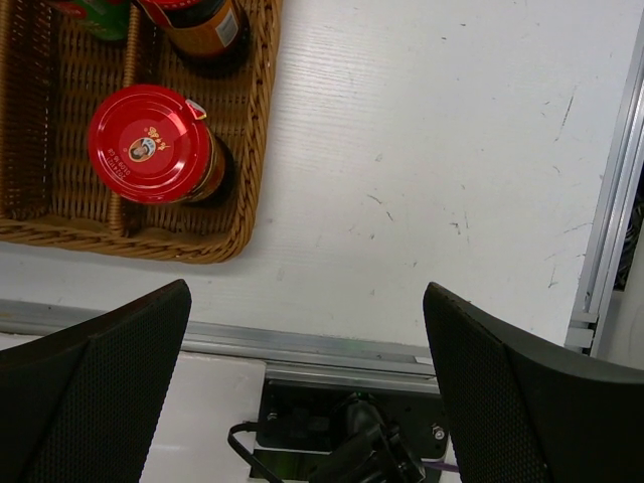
**How far from the camera would you say the spot at pixel (515, 352) is (mm)?**
82 mm.

**quick q: the spot at pixel (540, 189) farther from cam than the spot at pixel (172, 168)?**
Yes.

**Which has the larger depth value, the spot at pixel (190, 152) or the spot at pixel (282, 37)?**
The spot at pixel (282, 37).

**From this vantage point, how far off is the spot at pixel (203, 104) (mm)?**
349 mm.

**How far off is the spot at pixel (303, 90) from whoever took this picture (mm)?**
359 mm.

**Distance, the spot at pixel (203, 104) to the spot at pixel (190, 152) (mm)?**
153 mm.

**If you measured straight from the spot at pixel (282, 37) to the spot at pixel (303, 90) with a ruler, what would you get (mm)?**
49 mm.

